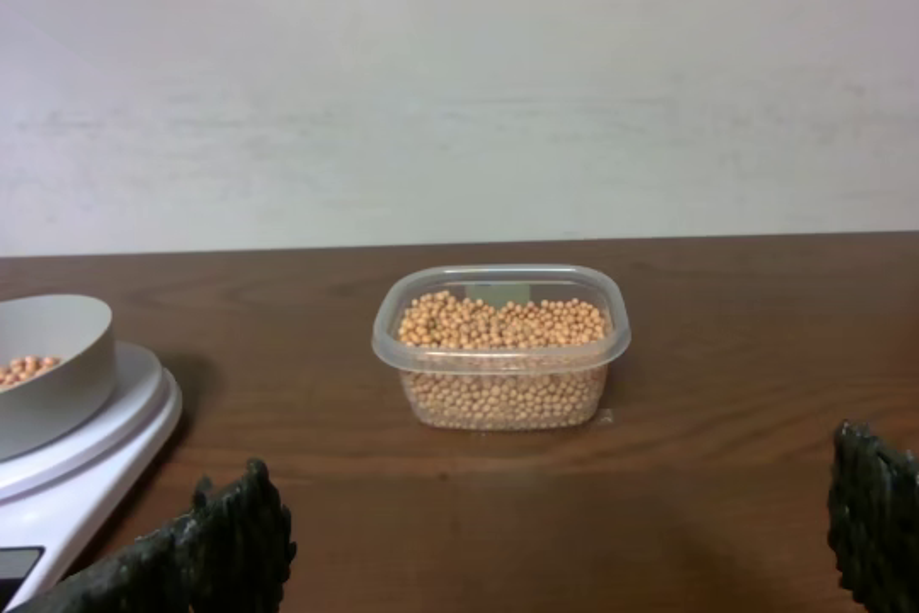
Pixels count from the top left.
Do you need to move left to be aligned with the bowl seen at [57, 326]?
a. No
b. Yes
b
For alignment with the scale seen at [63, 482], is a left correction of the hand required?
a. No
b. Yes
b
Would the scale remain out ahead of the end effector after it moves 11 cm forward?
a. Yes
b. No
a
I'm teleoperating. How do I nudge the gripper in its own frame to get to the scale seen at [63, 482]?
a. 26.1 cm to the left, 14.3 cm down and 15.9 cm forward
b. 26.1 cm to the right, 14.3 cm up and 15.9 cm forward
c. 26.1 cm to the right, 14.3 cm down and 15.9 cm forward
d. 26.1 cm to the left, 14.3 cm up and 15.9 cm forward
a
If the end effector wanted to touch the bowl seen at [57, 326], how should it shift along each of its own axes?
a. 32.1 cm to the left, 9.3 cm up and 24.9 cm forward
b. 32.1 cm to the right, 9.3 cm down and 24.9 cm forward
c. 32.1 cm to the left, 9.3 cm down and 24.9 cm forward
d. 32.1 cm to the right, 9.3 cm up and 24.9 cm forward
c
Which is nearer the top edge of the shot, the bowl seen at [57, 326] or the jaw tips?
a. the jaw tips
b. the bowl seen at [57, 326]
b
